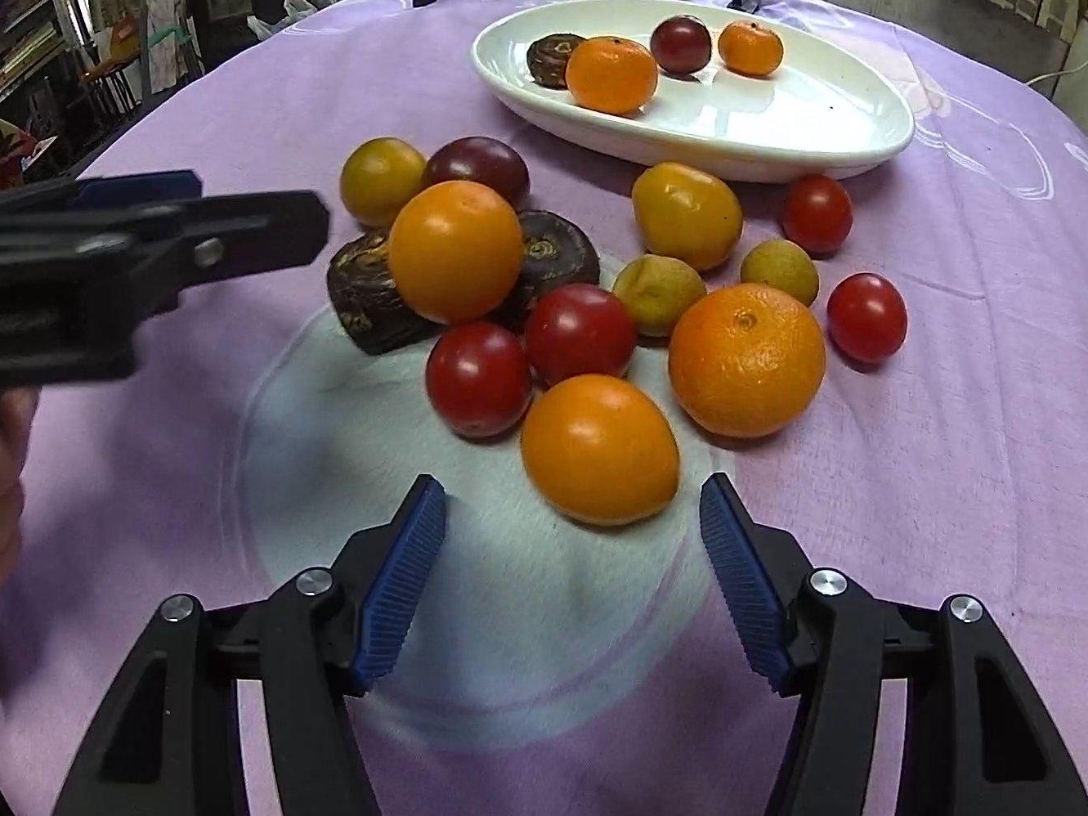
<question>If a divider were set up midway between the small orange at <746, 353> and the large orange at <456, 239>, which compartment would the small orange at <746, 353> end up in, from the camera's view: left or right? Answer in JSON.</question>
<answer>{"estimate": "right"}</answer>
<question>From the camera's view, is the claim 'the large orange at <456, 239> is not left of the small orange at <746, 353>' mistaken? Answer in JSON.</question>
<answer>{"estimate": "yes"}</answer>
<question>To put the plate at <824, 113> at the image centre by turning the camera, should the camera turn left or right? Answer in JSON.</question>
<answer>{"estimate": "right"}</answer>
